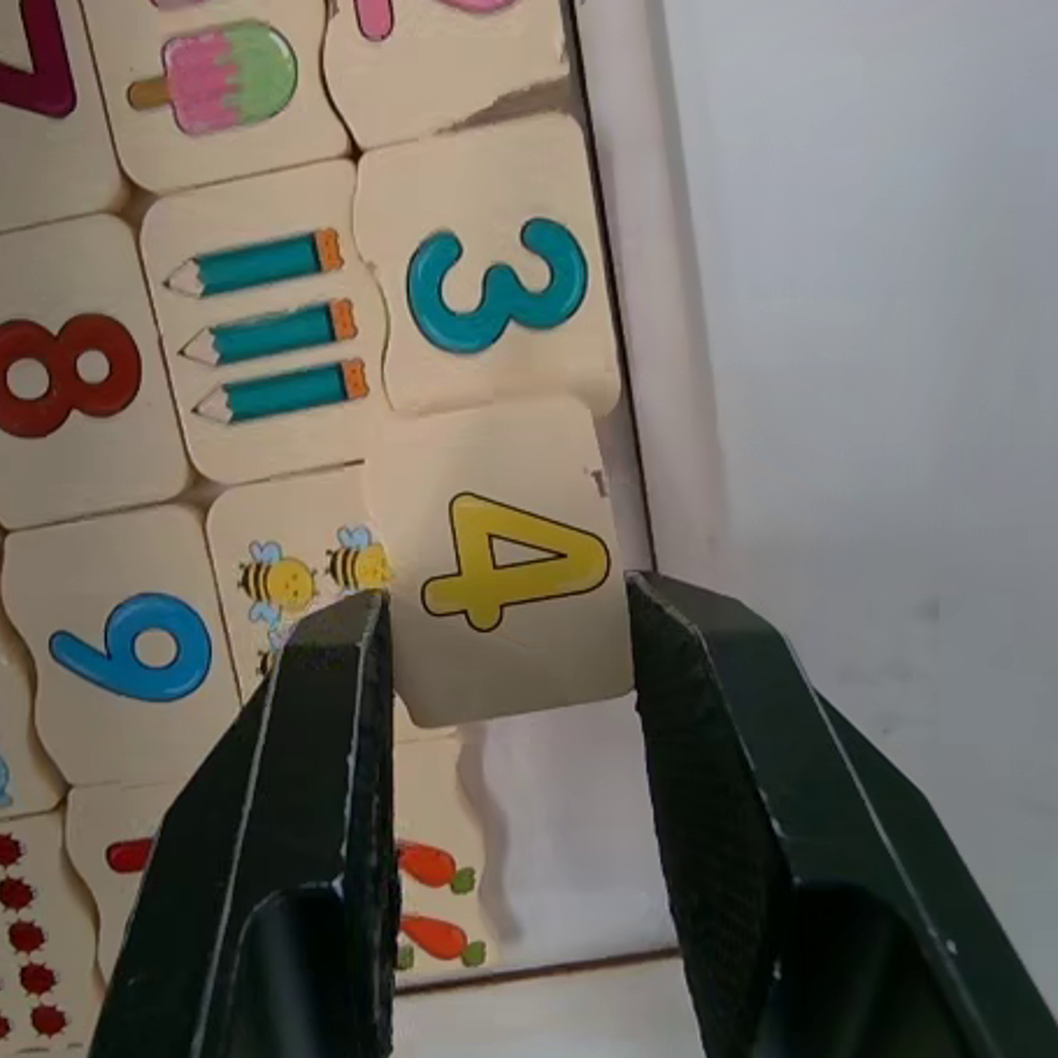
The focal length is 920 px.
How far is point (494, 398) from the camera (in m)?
0.114
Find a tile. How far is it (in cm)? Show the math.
Pixel: (38, 312)
Endpoints: (20, 233), (85, 512)
Size in pixels = √((85 − 20)² + (512 − 233)²) = 286 px
Physical size ≈ 3.6 cm
Distance = focal length × physical size ÷ size in pixels = 920 × 3.6 ÷ 286 = 11.6 cm
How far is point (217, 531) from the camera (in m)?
0.120
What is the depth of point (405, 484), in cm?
10.2
